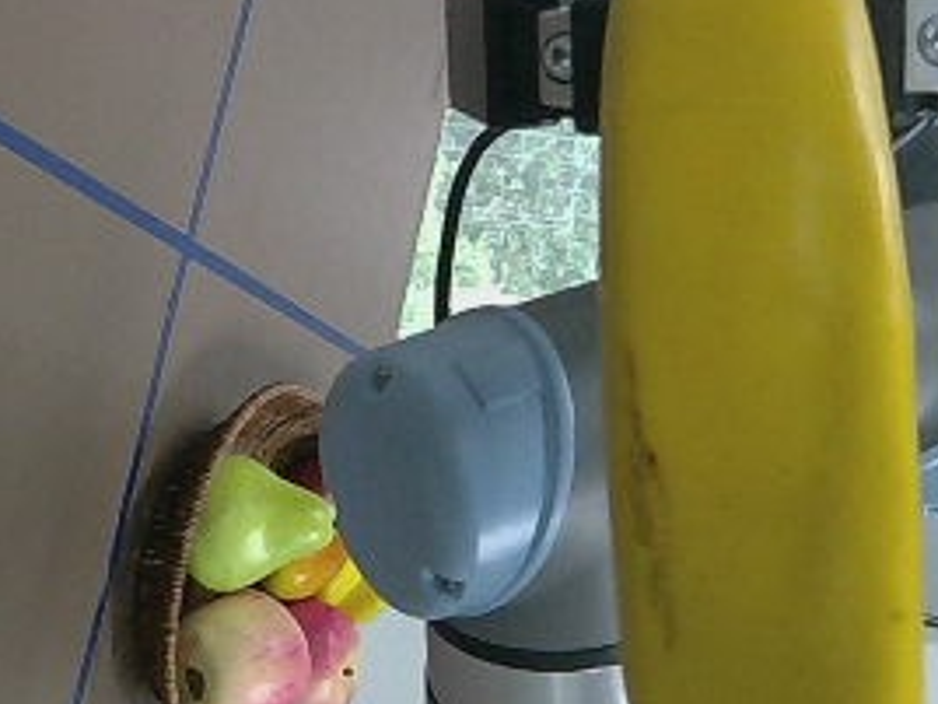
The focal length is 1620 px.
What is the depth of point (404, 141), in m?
1.232
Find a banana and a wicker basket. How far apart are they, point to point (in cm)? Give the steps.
Banana: at (750, 229), depth ~ 21.5 cm
Wicker basket: at (278, 429), depth ~ 102.1 cm
Gap in the image plane ~ 13.1 cm
Depth gap = 102.1 - 21.5 = 80.6 cm
Total distance = sqrt(gap in the image plane**2 + depth gap**2) = sqrt(13.1**2 + 80.6**2) = 81.7 cm
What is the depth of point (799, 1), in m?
0.224
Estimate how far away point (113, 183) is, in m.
0.834
